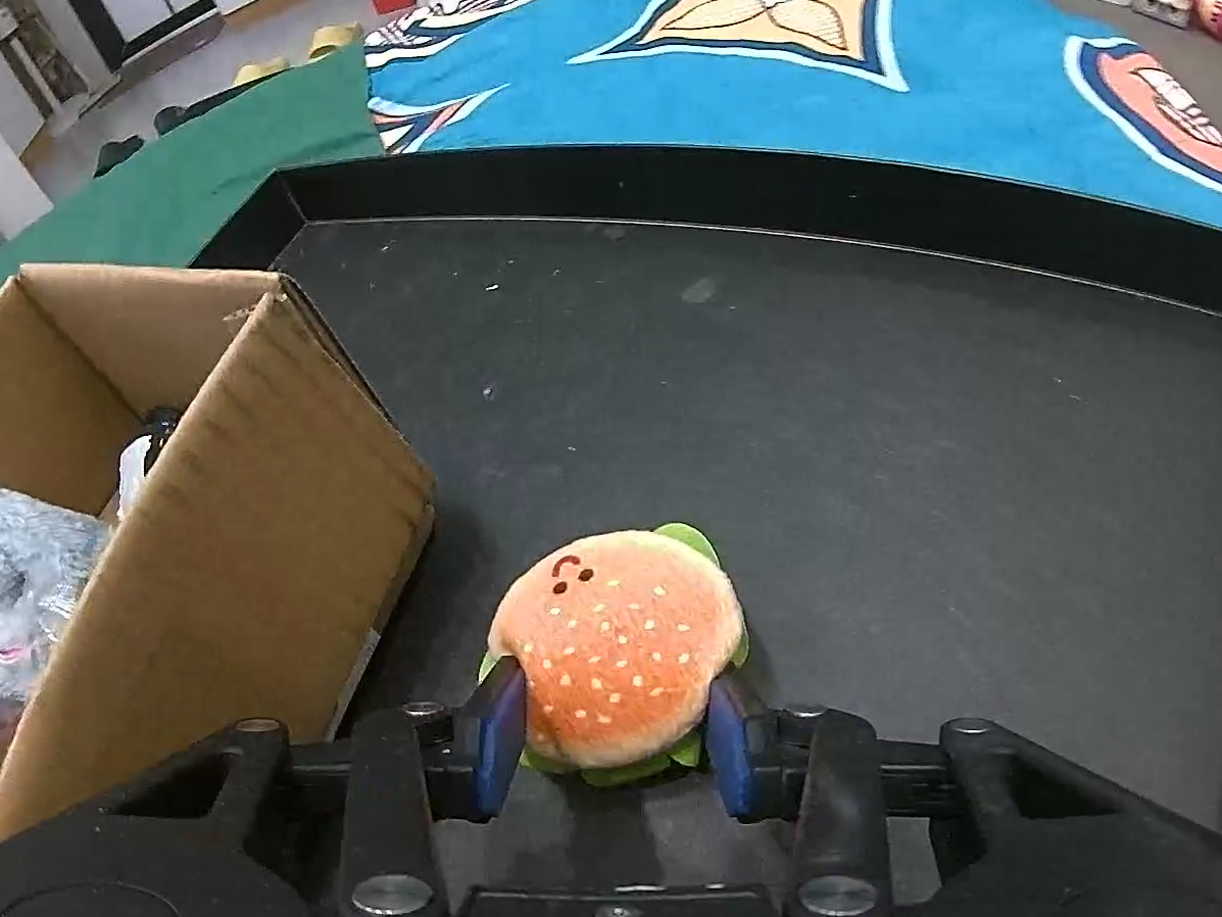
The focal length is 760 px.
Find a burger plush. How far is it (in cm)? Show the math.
Pixel: (622, 650)
Edge pixels: (561, 548), (675, 747)
Apparent size = sqrt((675 - 561)**2 + (747 - 548)**2) = 229 px
Real size ~ 4.2 cm
Distance from the camera = focal length * real size / apparent size = 760 * 4.2 / 229 = 13.9 cm
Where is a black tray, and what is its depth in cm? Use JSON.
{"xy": [902, 431], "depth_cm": 19.9}
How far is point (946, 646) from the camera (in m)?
0.17
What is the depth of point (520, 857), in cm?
16.6
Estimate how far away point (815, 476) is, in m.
0.20
